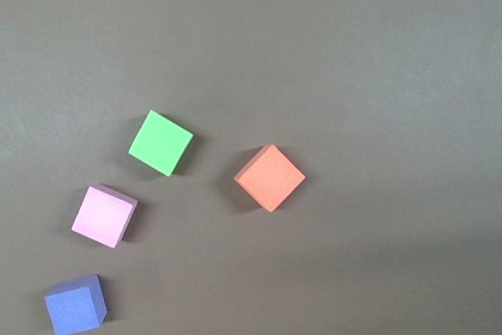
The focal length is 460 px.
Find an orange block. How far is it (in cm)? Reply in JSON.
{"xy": [270, 177], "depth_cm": 58.3}
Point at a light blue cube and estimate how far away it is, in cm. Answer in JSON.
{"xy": [77, 308], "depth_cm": 61.7}
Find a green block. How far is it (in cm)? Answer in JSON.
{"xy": [159, 146], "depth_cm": 57.6}
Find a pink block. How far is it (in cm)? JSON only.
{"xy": [106, 209], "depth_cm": 59.2}
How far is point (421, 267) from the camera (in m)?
0.67
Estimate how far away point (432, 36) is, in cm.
61.2
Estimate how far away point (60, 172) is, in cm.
64.1
